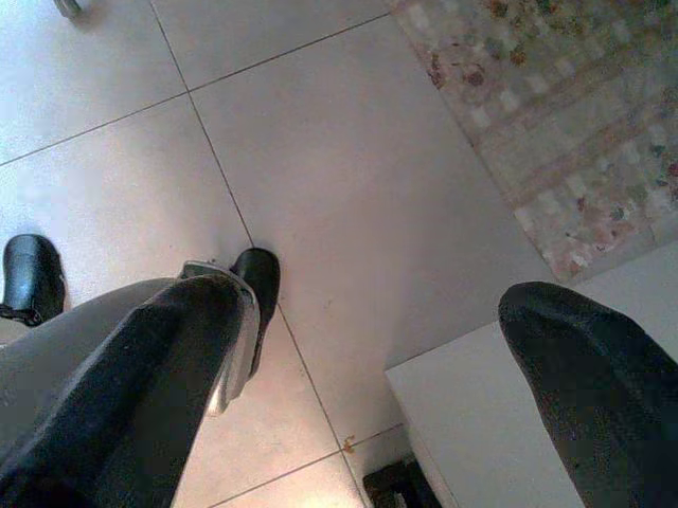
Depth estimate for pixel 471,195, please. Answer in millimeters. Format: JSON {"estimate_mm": 643}
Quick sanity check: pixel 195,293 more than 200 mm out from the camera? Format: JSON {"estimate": false}
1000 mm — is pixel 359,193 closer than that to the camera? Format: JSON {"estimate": true}
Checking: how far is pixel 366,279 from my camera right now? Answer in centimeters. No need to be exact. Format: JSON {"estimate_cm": 63}
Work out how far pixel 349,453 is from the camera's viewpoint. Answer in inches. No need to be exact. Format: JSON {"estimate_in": 25}
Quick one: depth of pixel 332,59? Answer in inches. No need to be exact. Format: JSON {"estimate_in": 25}
